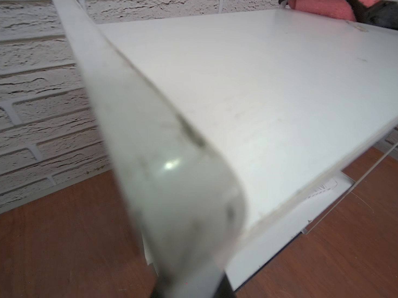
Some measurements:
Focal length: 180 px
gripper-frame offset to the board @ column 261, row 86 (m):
right 0.031 / up 0.071 / forward 0.022
